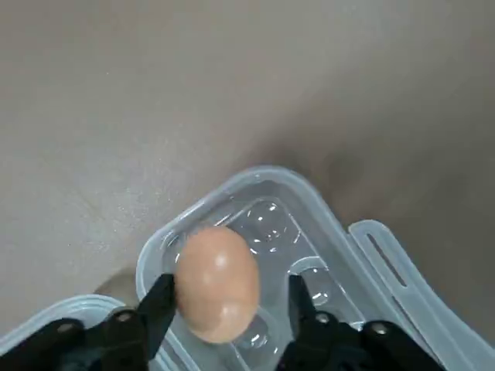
**Question:** Test: the egg at column 217, row 281 width greater than 0.09 m? Write 1 for yes and 0 for no.
**Answer:** 0

